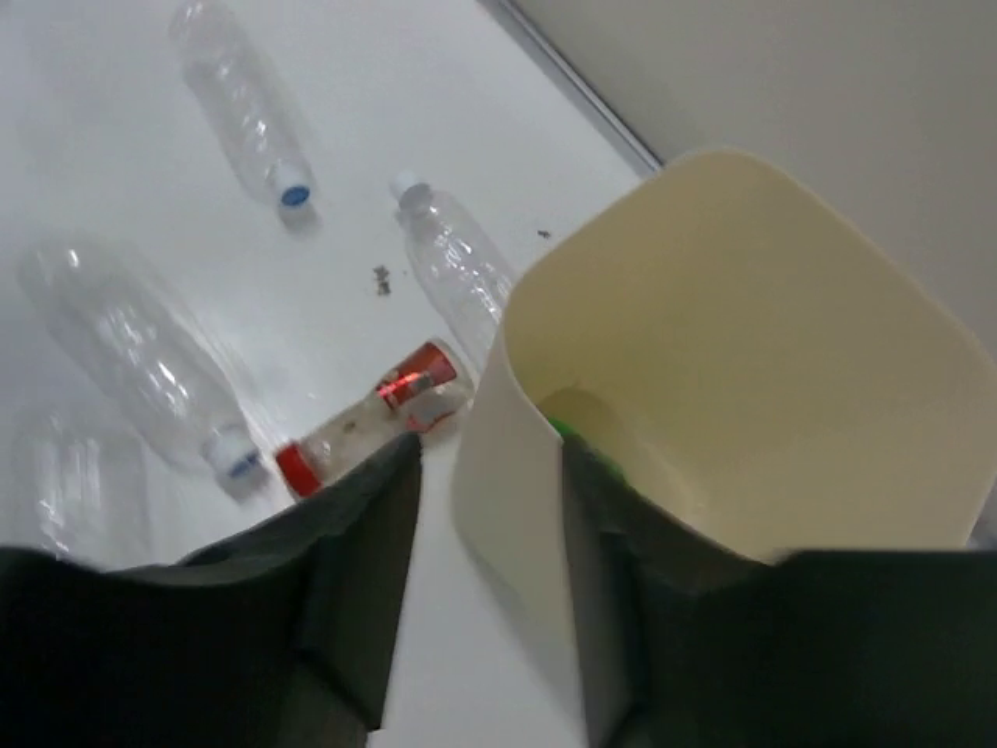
Q: Along the gripper's forward direction, how far do the fingertips have left to the red-labelled bottle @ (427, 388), in centimetres? No need to be exact.
A: 19 centimetres more.
Q: Measure the gap from the fingertips to the cream translucent plastic bin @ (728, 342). Report lengths in centimetres. No need to be exact.
A: Distance is 28 centimetres.
